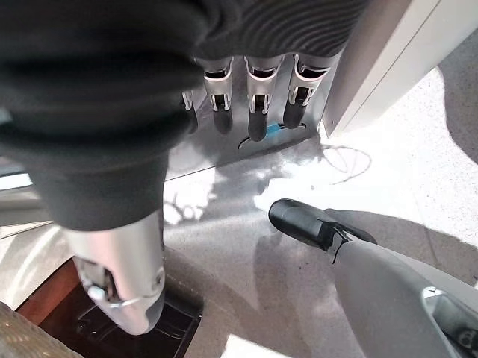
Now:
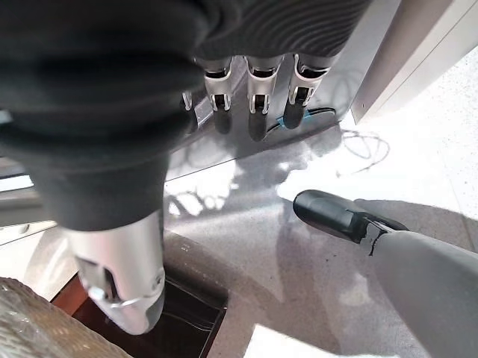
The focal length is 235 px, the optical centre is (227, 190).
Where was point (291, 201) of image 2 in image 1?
[267, 210]
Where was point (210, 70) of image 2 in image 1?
on the gripper
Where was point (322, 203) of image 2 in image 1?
[295, 212]
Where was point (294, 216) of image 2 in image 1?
[270, 224]
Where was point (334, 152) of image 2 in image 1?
[308, 164]
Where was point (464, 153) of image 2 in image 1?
[427, 168]
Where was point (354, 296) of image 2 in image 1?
[325, 303]
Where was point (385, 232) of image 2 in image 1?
[346, 241]
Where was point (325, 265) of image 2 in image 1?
[298, 272]
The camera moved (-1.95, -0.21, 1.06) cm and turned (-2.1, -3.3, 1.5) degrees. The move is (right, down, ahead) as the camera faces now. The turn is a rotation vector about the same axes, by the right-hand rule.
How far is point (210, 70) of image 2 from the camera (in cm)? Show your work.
Same point in image 1: it moves with the camera, so can't triangulate
Depth ≈ 12.6 cm
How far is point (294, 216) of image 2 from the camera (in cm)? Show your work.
Same point in image 1: (270, 224)
Lens distortion: small
Without the rotation = (270, 224) rotated by (2.1, 3.3, -1.5) degrees = (285, 214)
Shift in x = 285 - 294 = -9 px, too small to triangulate
Depth ≈ 52.5 cm
